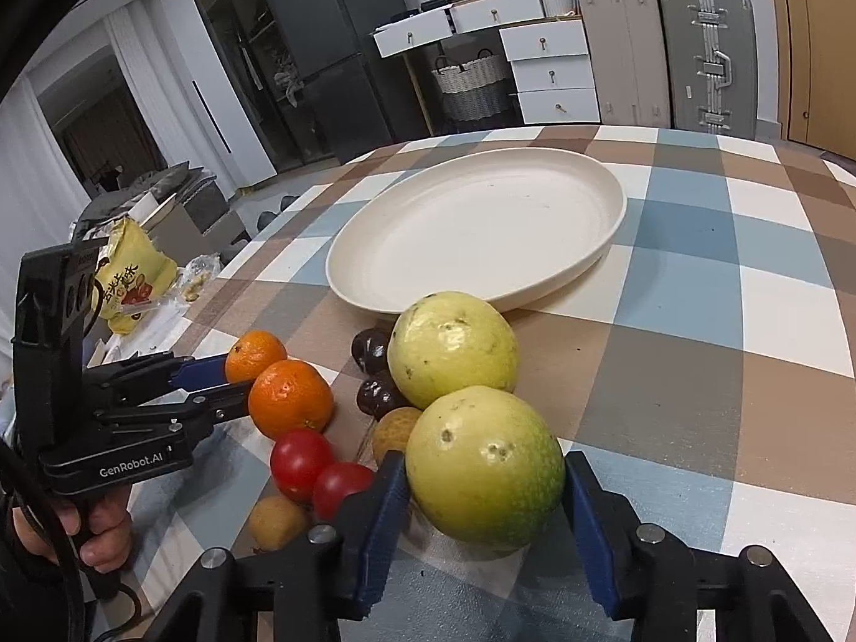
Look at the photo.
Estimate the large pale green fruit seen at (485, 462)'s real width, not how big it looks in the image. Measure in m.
roughly 0.046 meters

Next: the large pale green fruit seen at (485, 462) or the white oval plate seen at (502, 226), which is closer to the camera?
Should be the large pale green fruit.

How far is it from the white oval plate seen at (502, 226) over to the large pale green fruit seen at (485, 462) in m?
I'd say 0.191 meters.

